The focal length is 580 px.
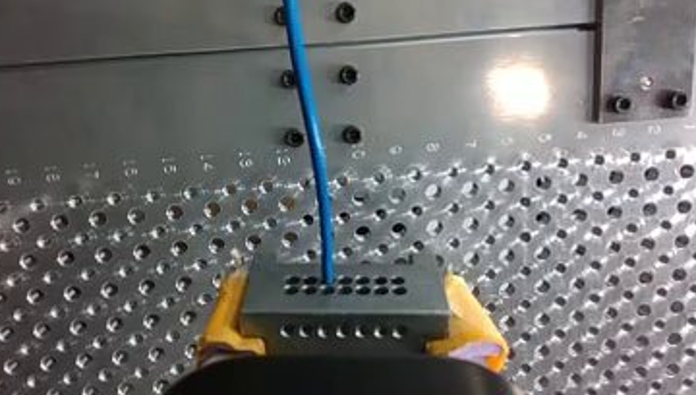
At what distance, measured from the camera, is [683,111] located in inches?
12.27

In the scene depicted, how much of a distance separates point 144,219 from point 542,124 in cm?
21.9

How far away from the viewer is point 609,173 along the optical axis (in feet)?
1.061

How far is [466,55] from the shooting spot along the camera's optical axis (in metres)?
0.304

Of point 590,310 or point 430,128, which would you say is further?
point 590,310

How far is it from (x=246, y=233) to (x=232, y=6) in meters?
0.117

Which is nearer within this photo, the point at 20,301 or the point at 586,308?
the point at 20,301

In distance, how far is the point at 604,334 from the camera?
0.343 metres

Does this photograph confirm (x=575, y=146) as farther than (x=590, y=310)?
No

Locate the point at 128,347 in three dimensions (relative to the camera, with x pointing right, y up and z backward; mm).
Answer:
(-123, -84, -323)

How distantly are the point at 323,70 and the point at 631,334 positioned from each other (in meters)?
0.234

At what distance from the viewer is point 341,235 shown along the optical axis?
1.047 ft

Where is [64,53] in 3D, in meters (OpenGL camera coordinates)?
(-0.141, 0.072, -0.290)

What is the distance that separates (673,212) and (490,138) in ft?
0.374

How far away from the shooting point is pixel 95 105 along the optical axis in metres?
0.296

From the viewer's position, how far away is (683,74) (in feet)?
1.014

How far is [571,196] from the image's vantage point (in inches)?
12.76

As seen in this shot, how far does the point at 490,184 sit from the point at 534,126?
0.126 ft

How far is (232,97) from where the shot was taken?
0.300 m

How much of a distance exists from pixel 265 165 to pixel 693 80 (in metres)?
0.228

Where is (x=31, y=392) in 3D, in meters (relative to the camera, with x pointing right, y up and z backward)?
(-0.178, -0.110, -0.324)
